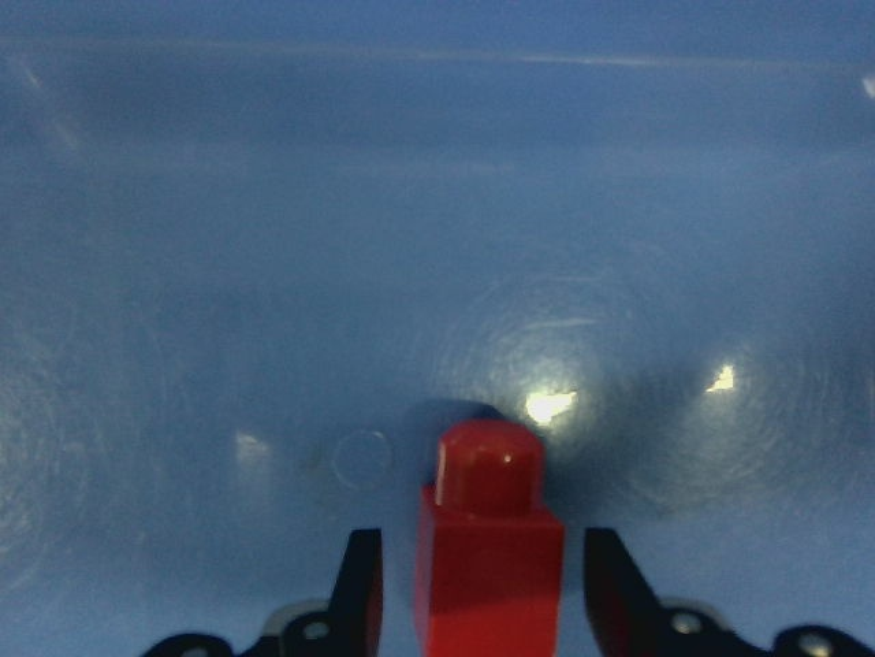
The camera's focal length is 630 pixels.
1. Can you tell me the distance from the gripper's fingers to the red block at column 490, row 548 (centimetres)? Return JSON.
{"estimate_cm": 1.9}
